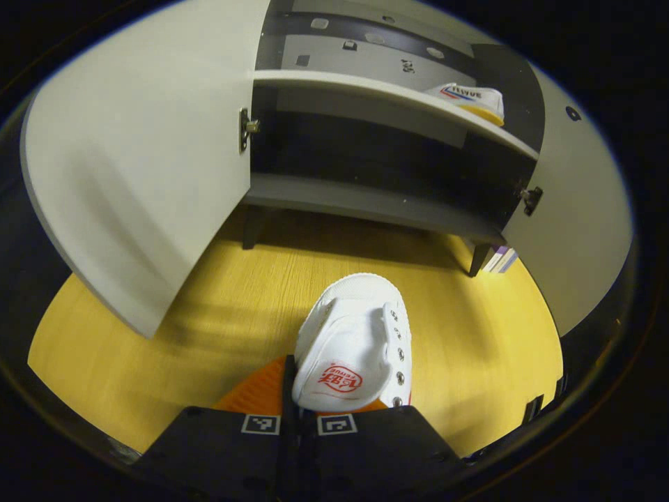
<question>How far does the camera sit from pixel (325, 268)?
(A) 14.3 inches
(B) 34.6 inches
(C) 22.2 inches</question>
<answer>A</answer>
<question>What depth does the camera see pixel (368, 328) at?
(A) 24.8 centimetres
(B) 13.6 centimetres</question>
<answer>B</answer>
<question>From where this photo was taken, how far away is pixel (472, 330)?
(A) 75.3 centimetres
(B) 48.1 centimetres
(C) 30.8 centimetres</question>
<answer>C</answer>
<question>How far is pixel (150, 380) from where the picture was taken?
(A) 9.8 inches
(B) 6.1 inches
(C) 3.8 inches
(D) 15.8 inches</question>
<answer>B</answer>
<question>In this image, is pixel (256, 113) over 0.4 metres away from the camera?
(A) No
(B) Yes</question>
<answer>A</answer>
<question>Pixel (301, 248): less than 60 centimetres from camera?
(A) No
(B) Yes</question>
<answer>B</answer>
